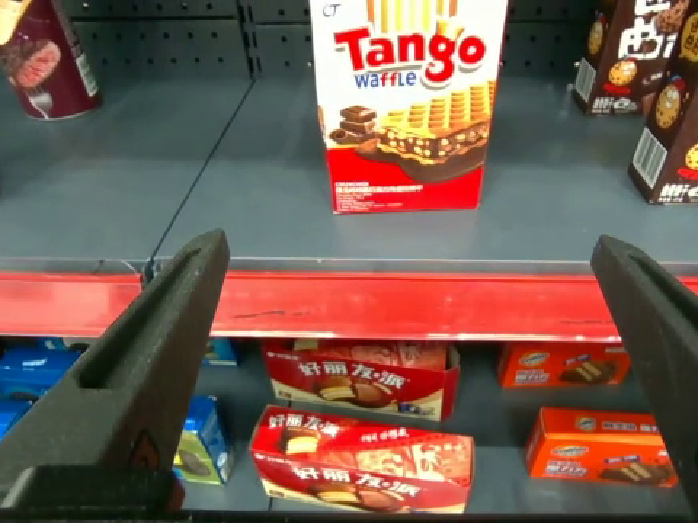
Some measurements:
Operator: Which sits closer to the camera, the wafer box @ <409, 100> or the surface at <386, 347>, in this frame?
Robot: the wafer box @ <409, 100>
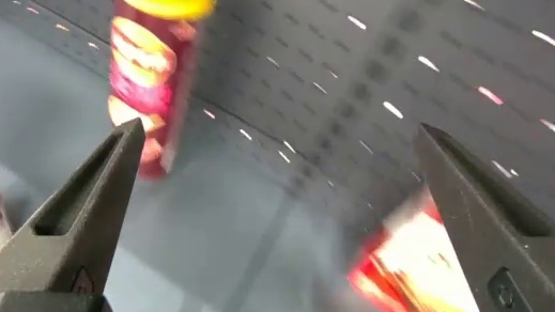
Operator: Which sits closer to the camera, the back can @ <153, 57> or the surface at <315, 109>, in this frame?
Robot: the back can @ <153, 57>
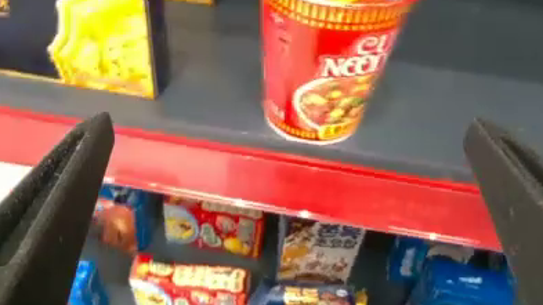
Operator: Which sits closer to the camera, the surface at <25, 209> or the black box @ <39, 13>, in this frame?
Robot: the surface at <25, 209>
